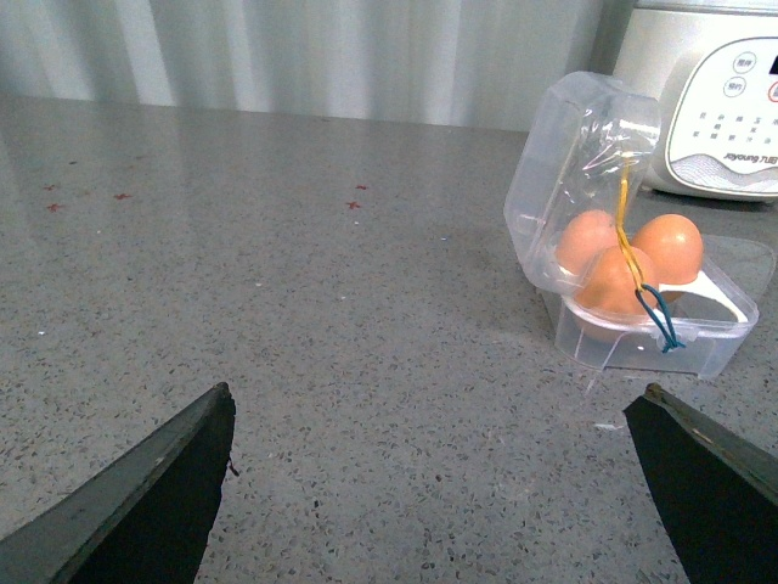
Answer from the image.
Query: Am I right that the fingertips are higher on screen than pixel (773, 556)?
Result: yes
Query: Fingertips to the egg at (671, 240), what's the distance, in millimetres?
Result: approx 247 millimetres
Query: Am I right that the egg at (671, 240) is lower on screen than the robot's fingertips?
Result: no
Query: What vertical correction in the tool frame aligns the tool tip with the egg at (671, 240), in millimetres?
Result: down: 42 millimetres
